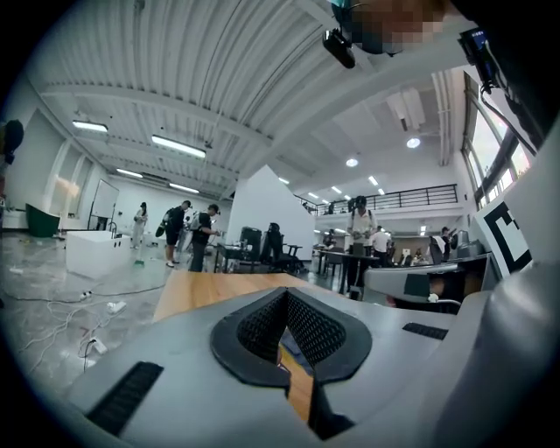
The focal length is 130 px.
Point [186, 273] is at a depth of 0.74 m.
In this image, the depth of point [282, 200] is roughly 4.84 m.
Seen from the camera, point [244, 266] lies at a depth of 3.01 m.
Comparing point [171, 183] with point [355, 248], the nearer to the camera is point [355, 248].
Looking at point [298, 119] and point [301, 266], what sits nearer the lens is point [298, 119].
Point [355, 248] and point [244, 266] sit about 2.46 m from each other.
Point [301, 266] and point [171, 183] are 5.36 m apart.
